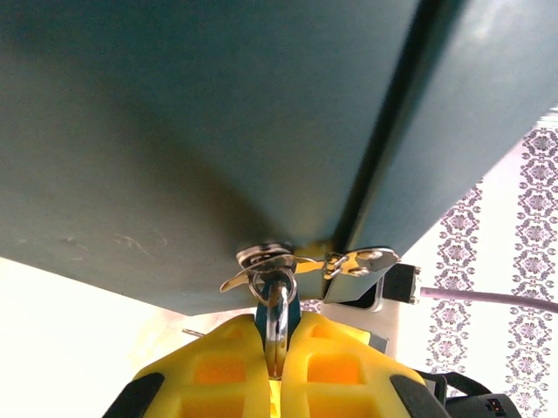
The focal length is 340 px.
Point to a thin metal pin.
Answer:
[193, 332]

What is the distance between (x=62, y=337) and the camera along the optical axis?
13.1 cm

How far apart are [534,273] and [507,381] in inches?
7.93

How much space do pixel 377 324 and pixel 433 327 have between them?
53.0cm

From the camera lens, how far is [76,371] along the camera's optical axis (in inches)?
5.57

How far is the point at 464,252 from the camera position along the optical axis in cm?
65.5

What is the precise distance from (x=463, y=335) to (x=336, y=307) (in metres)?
0.554

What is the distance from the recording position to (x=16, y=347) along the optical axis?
11.1cm

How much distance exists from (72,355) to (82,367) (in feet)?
0.036

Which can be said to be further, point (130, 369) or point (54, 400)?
point (130, 369)

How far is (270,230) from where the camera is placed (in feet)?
0.237

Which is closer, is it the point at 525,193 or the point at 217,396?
the point at 217,396

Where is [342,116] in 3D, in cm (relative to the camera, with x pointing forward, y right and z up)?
(4.3, 0.9, 1.2)

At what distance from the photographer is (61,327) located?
5.09 inches

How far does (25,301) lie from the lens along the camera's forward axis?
0.112 metres

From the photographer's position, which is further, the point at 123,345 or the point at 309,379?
the point at 123,345

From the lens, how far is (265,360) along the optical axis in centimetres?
6.9

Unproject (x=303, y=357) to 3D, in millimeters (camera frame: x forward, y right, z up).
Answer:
(70, 6, -30)
